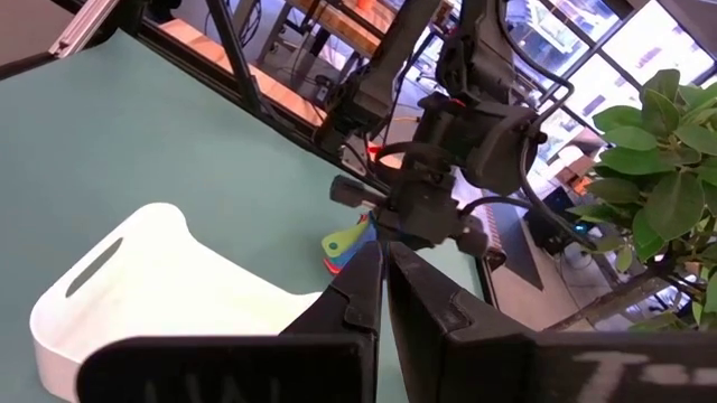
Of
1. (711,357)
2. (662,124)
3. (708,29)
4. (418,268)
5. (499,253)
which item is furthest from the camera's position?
(708,29)

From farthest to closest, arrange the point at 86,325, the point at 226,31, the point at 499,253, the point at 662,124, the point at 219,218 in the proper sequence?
the point at 499,253 → the point at 226,31 → the point at 219,218 → the point at 86,325 → the point at 662,124

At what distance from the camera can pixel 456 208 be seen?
34.8 centimetres

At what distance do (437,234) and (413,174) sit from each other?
0.06m

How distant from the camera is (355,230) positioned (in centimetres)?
44.8

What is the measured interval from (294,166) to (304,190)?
52mm

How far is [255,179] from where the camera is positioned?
50.9 centimetres

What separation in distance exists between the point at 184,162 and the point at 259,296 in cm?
21.2

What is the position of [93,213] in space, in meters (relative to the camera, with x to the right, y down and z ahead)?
(-0.248, 0.012, 0.345)

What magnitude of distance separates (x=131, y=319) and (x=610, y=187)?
1.282ft

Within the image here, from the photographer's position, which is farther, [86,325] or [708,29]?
[708,29]

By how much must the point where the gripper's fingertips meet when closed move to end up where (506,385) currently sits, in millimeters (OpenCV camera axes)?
(6, 1, -70)

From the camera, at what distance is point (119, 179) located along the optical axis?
38.5 centimetres

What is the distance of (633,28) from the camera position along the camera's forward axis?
11.291 ft

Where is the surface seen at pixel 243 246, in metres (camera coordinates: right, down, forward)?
(-0.126, 0.053, 0.421)

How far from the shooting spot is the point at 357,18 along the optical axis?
156.9 cm

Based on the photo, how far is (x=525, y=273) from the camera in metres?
2.68

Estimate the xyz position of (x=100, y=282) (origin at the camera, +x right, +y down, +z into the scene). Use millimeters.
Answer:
(-198, 64, 283)

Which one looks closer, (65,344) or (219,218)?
(65,344)

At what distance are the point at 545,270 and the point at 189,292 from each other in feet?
10.15

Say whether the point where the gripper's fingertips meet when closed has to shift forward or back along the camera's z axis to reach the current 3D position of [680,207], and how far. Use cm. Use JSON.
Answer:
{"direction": "forward", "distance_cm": 11.6}

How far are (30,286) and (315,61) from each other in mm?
2771

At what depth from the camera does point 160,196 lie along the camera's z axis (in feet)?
1.32

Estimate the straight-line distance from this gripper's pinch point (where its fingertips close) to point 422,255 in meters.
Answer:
0.52

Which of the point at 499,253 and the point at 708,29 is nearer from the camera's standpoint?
the point at 499,253

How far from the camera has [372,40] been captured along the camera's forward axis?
1533 millimetres

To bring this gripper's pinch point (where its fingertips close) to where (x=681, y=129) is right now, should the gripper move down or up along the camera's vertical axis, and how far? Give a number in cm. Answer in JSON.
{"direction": "up", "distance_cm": 6.3}
